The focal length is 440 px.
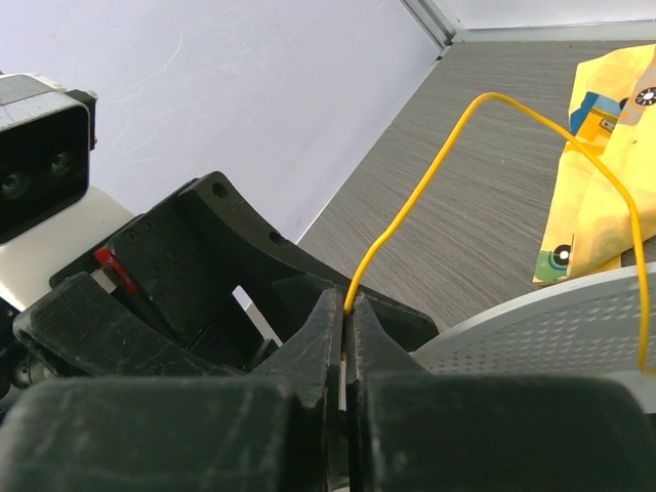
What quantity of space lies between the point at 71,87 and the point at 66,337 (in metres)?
0.620

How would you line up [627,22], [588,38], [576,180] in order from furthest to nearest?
[588,38], [627,22], [576,180]

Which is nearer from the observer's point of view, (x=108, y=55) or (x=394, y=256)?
(x=394, y=256)

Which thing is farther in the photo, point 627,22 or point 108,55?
point 108,55

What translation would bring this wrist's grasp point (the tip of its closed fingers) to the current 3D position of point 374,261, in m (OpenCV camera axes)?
(0.052, 0.000, 0.392)

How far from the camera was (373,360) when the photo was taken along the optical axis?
0.089 metres

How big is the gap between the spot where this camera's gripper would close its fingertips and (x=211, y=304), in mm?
69

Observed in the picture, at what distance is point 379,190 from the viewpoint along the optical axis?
618 mm

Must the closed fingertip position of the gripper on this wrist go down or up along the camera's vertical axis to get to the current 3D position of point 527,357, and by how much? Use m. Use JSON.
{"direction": "down", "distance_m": 0.019}

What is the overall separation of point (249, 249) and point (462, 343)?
0.309 ft

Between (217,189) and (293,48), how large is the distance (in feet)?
1.861

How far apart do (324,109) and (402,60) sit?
0.518 ft

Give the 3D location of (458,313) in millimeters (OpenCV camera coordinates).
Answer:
(120, 62, 400)

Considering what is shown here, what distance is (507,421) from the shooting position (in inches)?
1.26

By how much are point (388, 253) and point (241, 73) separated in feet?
1.226

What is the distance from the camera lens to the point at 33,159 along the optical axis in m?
0.148

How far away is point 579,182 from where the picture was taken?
0.346m

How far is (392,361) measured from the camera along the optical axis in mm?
88

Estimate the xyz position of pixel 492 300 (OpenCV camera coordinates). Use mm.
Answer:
(143, 48, 377)

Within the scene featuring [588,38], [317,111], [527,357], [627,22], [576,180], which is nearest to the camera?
[527,357]

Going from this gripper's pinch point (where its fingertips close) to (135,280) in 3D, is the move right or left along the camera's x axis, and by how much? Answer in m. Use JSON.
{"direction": "left", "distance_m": 0.077}

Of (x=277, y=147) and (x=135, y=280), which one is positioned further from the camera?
(x=277, y=147)

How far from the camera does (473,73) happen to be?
591mm

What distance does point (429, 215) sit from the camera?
0.504 meters

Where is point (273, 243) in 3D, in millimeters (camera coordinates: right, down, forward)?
(-23, -1, 193)

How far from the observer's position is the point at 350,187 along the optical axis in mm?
688

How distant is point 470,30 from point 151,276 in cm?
67.3
